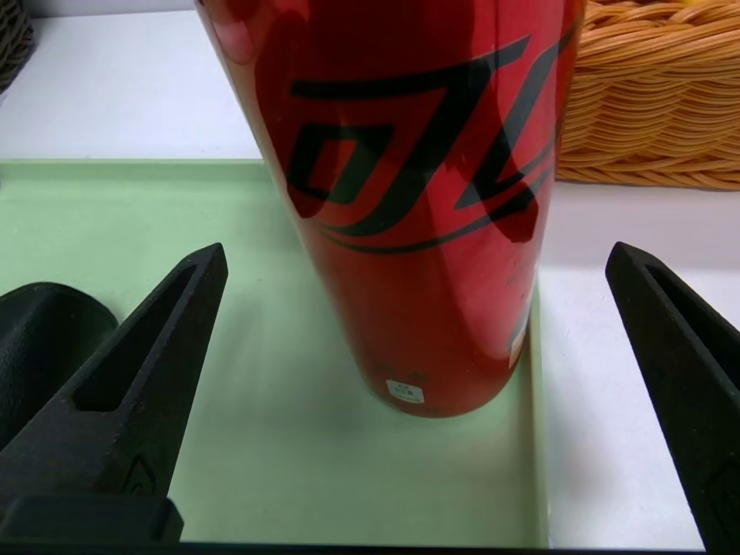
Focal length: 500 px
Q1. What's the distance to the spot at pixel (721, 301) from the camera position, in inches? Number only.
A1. 6.9

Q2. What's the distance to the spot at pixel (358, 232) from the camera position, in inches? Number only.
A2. 3.5

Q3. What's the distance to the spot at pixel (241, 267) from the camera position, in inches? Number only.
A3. 8.2

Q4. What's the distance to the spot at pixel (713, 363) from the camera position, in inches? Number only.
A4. 3.1

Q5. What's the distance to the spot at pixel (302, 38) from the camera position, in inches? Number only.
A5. 2.4

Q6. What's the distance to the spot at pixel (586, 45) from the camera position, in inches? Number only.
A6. 5.0

